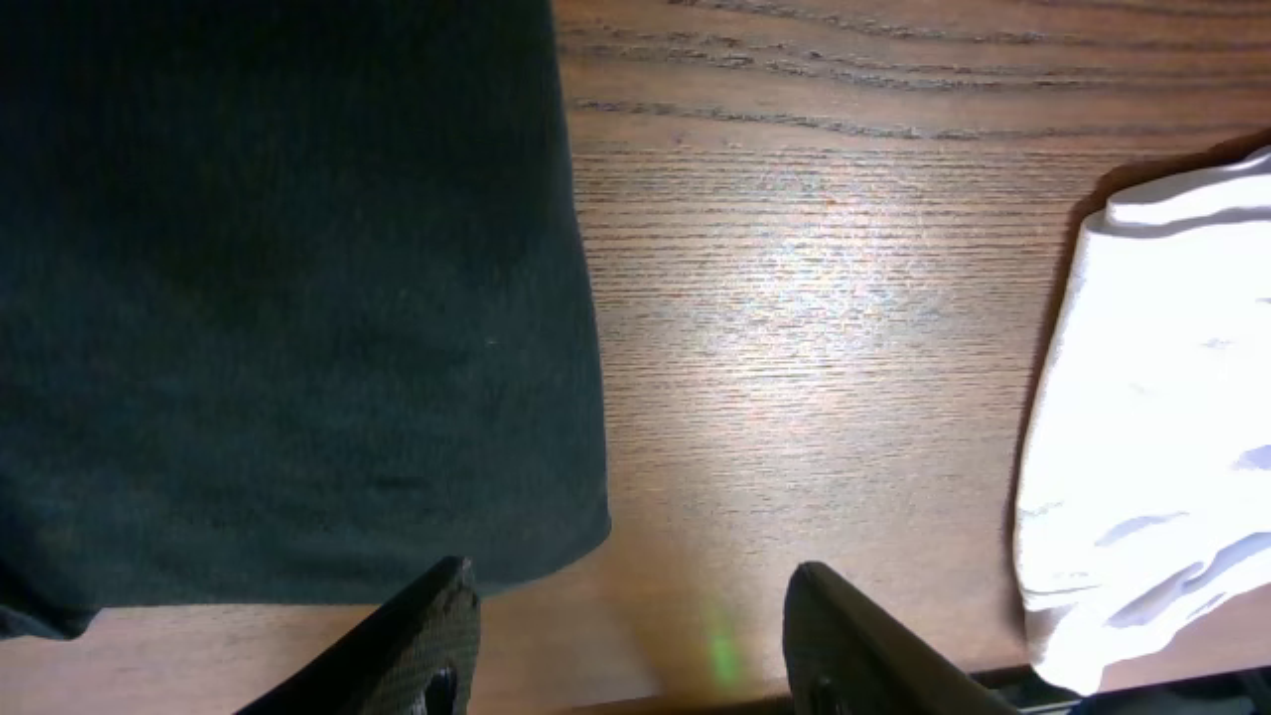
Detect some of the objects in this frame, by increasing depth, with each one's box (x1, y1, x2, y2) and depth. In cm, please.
- black cloth: [0, 0, 610, 638], 13.2 cm
- white cloth: [1015, 147, 1271, 693], 22.1 cm

